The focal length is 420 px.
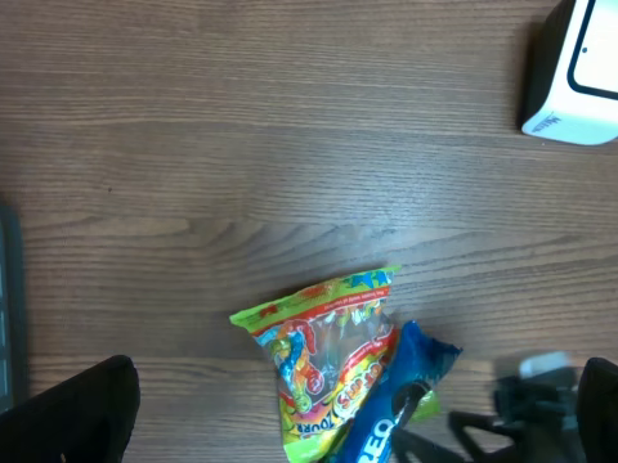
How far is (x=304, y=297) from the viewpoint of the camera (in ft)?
1.110

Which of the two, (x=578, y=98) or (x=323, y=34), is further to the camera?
(x=323, y=34)

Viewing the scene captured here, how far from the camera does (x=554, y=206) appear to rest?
0.389 m

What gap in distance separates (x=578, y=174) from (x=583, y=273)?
0.099m

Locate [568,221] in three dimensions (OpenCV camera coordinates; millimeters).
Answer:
(257, -10, 389)

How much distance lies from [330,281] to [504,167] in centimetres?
20.5

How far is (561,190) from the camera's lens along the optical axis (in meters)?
0.390

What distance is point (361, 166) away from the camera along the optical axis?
0.391 m

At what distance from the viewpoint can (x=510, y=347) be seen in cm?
38.4

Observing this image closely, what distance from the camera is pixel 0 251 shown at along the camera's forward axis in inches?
13.92

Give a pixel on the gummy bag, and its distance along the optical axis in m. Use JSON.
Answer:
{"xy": [323, 360], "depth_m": 0.330}

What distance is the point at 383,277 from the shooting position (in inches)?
13.80

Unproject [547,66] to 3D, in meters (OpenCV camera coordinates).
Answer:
(0.211, -0.147, 0.348)

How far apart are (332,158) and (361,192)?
0.041m

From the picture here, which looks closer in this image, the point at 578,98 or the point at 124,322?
the point at 578,98

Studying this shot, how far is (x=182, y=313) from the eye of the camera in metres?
0.386

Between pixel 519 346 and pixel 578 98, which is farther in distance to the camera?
pixel 519 346

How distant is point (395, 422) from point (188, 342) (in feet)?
0.632

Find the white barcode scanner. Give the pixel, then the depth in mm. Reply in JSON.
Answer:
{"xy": [595, 64], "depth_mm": 321}
